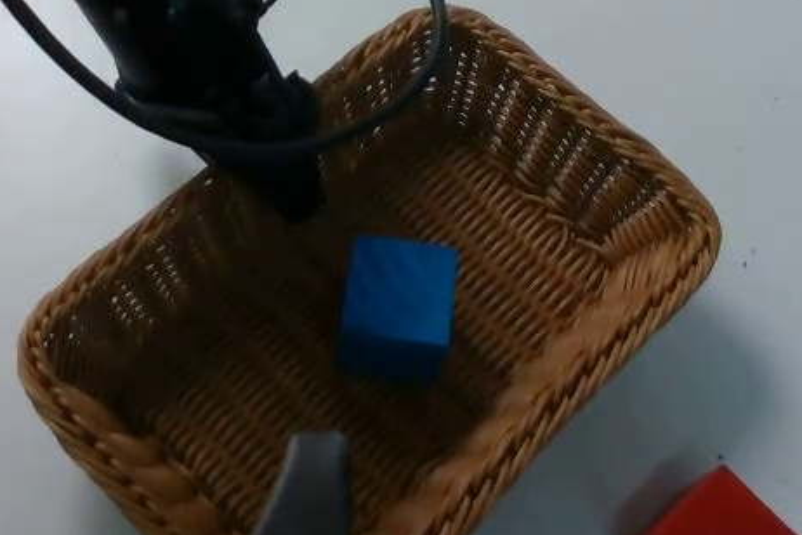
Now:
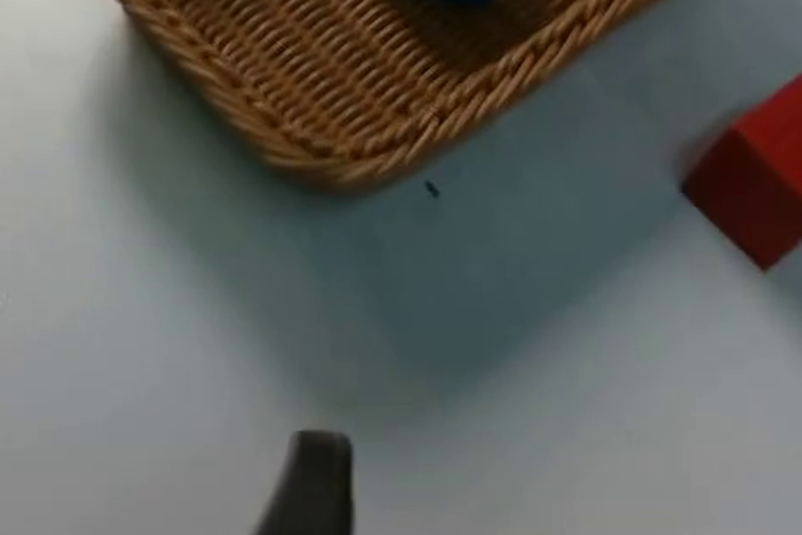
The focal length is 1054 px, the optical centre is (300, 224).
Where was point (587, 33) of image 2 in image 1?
[517, 466]
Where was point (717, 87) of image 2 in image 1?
[650, 436]
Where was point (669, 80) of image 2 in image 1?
[605, 433]
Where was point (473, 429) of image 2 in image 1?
out of view
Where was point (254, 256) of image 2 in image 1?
out of view
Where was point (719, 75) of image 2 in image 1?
[651, 423]
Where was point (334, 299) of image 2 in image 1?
out of view
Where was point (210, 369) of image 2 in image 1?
out of view
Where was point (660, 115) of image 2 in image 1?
[598, 473]
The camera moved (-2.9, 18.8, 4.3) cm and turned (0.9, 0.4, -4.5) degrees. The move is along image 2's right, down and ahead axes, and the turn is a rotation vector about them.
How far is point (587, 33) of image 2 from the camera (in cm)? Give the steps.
In image 1: (517, 466)
Lens distortion: small
With the camera's turn undone = (517, 466) rotated by (-0.9, -0.4, 4.5) degrees = (490, 499)
Disparity in y = 499 - 33 = 466 px
Pixels from centre = 499 - 224 = 275 px
Depth = (focal length × move down - pixels from centre × move ahead) / disparity = (1054 × 18.8 - 275 × 4.3) / 466 = (19815.2 - 1182.5) / 466 = 18632.7 / 466 = 40.0 cm
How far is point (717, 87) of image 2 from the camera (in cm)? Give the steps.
In image 1: (650, 436)
Lens distortion: small
With the camera's turn undone = (650, 436) rotated by (-0.9, -0.4, 4.5) degrees = (625, 479)
Disparity in y = 479 - 87 = 392 px
Pixels from centre = 479 - 224 = 255 px
Depth = (focal length × move down - pixels from centre × move ahead) / disparity = (1054 × 18.8 - 255 × 4.3) / 392 = (19815.2 - 1096.5) / 392 = 18718.7 / 392 = 47.8 cm
